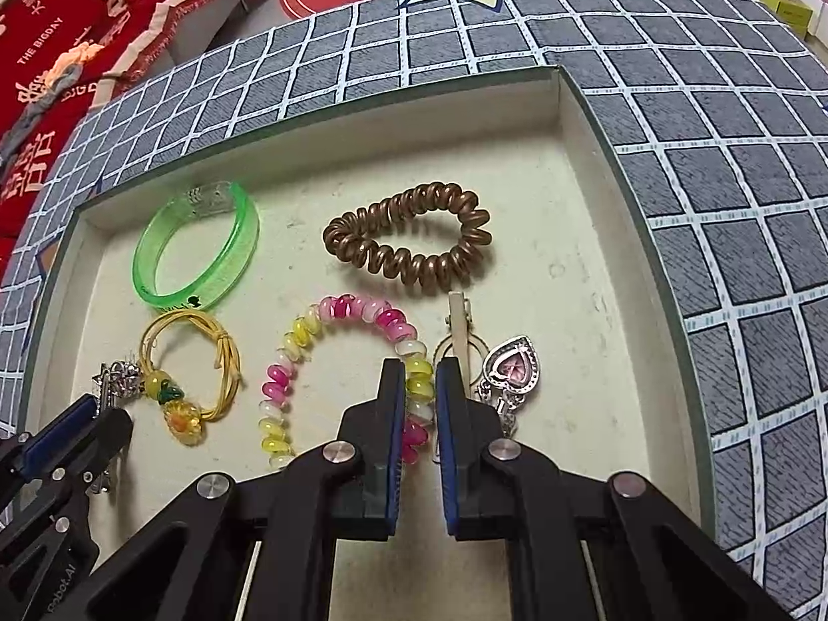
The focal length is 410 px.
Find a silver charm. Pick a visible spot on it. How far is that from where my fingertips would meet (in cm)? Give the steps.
Where the fingertips would meet: pixel (419, 382), depth ≈ 12.9 cm
Silver charm: pixel (510, 366), depth ≈ 12.5 cm
Ahead = object depth - fingertip depth = 12.5 - 12.9 = -0.4 cm
Right of the fingertips ≈ 2.9 cm
Down from the fingertips ≈ -0.6 cm
Straight-line distance = sqrt(ahead^2 + right^2 + down^2) = sqrt((-0.4)^2 + 2.9^2 + (-0.6)^2) = 3.0 cm
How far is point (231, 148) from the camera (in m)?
0.175
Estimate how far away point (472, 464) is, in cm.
7.4
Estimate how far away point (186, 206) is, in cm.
19.4
